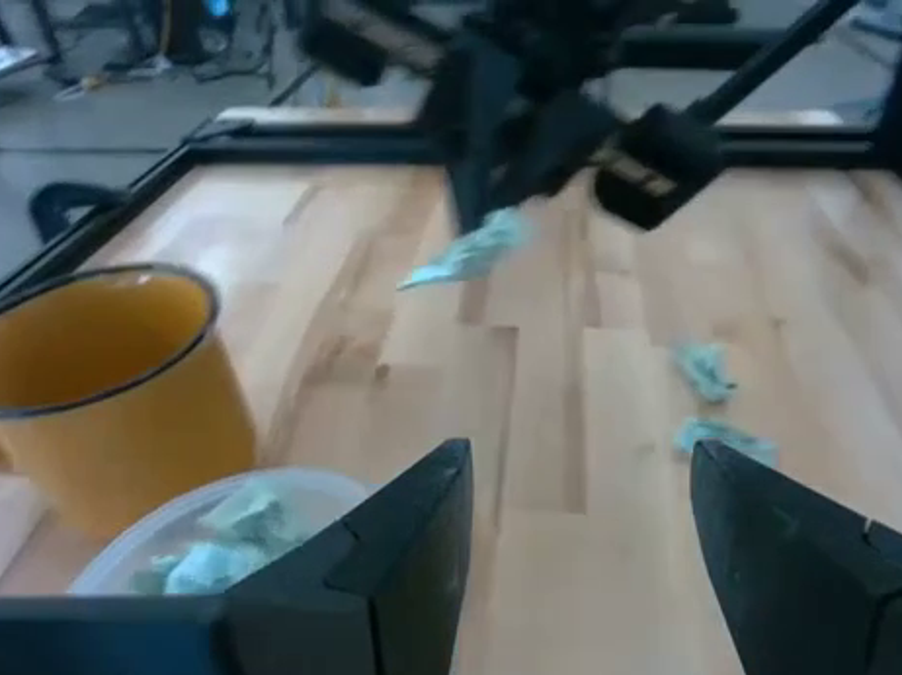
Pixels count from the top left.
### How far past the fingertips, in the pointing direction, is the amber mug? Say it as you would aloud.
One hundred twenty-nine millimetres

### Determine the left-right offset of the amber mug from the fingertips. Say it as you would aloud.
One hundred eighty millimetres to the left

